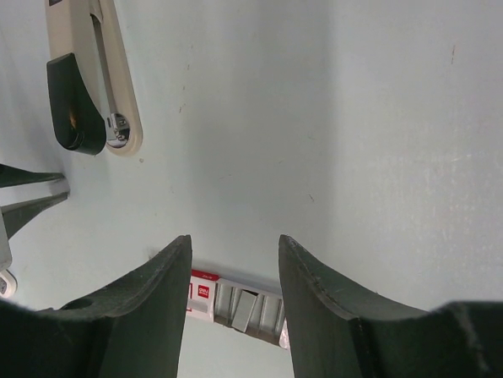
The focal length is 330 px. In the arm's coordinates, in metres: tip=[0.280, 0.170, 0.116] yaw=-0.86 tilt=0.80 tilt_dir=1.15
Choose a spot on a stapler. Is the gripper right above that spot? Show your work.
Stapler: at (83, 30)
Where the gripper would land: (291, 205)
Offset right in the image ≈ -0.141 m
Offset up in the image ≈ 0.125 m
Image right, in the arm's axes = (cos(yaw), sin(yaw)) = (cos(-0.86), sin(-0.86)) = (0.652, -0.758)
Image up, in the arm's axes = (-sin(yaw), cos(yaw)) = (0.758, 0.652)
Move = offset right × image right + offset up × image up = -0.141 × (0.652, -0.758) + 0.125 × (0.758, 0.652) = (0.003, 0.188) m
Target = tip + move = (0.280, 0.170) + (0.003, 0.188) = (0.283, 0.358) m
Distance to move = √(0.003² + 0.188²) = 0.188 m
Lined up (within 0.02 m)? 0.188 ≥ 0.02, so no
